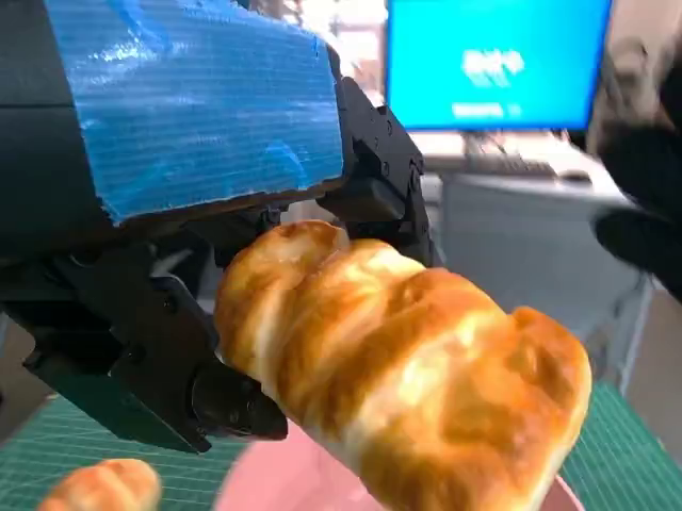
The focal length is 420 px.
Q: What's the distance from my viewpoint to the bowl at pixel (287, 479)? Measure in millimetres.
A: 269 millimetres
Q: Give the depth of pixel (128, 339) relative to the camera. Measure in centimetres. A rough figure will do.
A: 8 centimetres
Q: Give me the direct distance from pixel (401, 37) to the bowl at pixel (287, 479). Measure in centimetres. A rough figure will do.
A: 108 centimetres
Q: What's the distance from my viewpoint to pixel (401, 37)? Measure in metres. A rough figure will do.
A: 1.06 metres
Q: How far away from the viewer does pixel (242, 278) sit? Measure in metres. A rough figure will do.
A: 0.12 metres
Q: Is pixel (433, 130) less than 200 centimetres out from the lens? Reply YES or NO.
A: YES
